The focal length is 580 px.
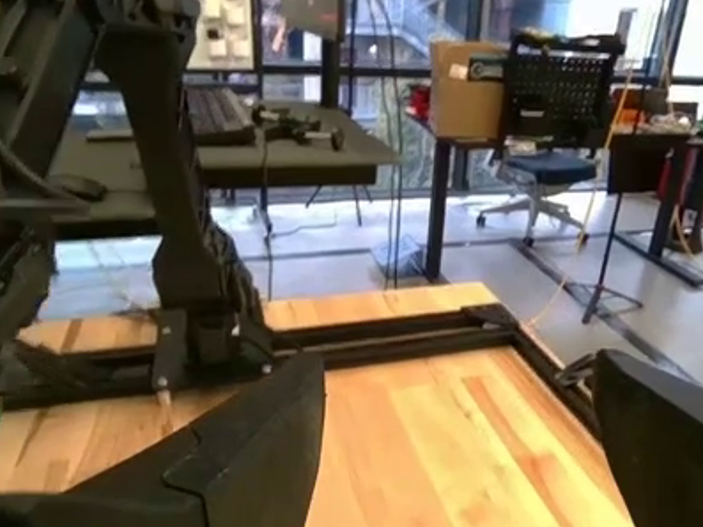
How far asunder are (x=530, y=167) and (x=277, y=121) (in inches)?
94.88

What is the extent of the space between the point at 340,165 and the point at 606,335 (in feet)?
6.105

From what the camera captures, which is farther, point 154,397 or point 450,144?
point 450,144

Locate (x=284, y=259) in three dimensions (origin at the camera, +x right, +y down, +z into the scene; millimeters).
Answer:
(-329, -21, 2961)

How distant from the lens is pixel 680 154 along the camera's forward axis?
9.439 feet

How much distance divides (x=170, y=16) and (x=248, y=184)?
1.950 feet

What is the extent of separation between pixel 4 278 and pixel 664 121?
302.4 cm

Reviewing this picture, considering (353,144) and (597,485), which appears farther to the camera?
(353,144)

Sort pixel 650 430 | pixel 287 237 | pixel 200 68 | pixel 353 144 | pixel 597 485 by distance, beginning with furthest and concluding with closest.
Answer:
pixel 287 237
pixel 200 68
pixel 353 144
pixel 597 485
pixel 650 430

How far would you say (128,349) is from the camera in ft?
2.234

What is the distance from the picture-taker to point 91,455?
54.9 centimetres

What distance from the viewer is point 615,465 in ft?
0.299

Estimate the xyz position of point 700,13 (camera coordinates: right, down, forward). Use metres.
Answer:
(2.543, -1.831, 3.942)

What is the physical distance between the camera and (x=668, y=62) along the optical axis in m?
3.833

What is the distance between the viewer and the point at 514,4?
3521mm

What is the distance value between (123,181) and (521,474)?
0.857 m

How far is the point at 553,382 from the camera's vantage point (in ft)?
2.090

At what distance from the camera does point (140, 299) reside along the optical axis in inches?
99.55

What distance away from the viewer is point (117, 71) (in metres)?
0.449

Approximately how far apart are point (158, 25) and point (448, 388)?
455 mm

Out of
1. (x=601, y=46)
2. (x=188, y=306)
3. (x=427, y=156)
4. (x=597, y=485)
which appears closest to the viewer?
(x=597, y=485)

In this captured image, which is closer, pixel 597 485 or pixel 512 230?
pixel 597 485

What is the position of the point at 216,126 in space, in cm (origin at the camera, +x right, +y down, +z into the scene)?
(-24.1, -24.9, 108.2)
